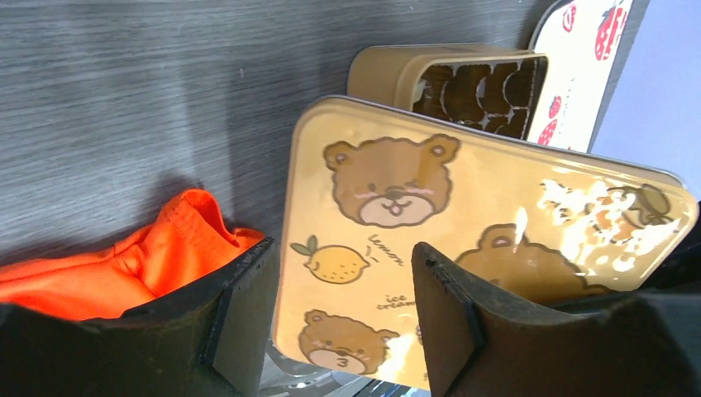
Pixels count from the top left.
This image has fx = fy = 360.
### What's the lateral misalignment of the bear-printed lid relative to the jaws? Round it.
Right by 10 cm

### I want to know the distance between the gripper fingertips and the gold tin @ column 468, row 84. Round it.
18 cm

### For the next grasp on the orange cloth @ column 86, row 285, shift left or shift right?
Left

### The bear-printed lid — depth? Round it.
16 cm

